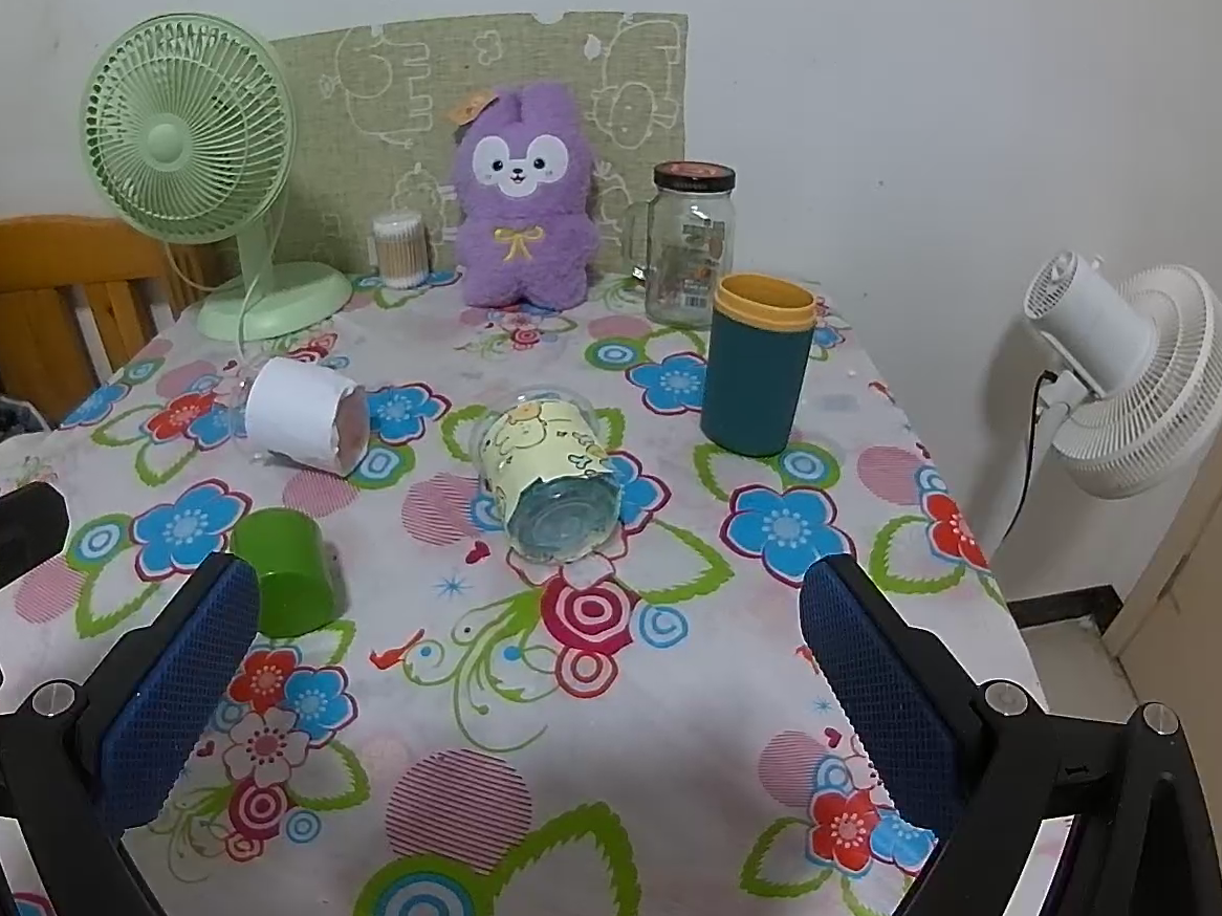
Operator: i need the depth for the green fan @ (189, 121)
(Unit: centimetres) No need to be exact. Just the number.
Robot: 46
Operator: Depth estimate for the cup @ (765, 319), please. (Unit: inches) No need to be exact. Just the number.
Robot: 14
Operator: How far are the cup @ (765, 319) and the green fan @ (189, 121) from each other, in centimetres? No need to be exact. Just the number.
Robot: 47
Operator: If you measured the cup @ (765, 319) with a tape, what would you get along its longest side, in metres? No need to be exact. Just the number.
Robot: 0.12
